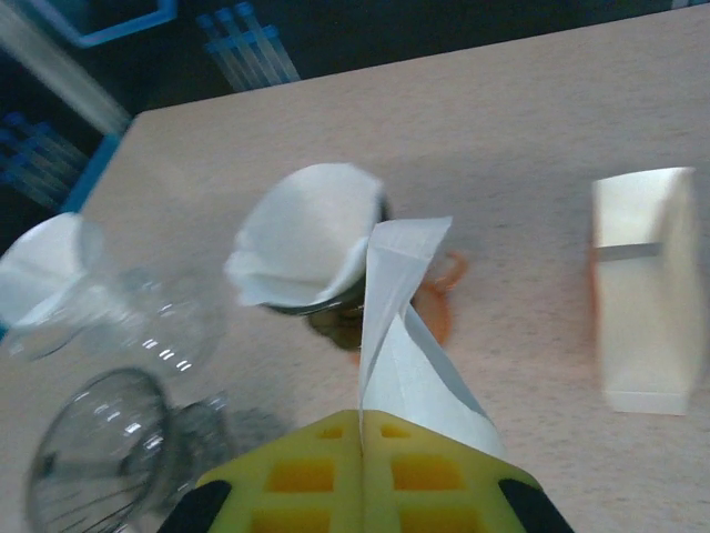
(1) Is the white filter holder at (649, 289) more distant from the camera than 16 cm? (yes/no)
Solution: yes
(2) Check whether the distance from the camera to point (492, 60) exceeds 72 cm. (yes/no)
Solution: no
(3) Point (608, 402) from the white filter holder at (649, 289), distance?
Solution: 10.0 cm
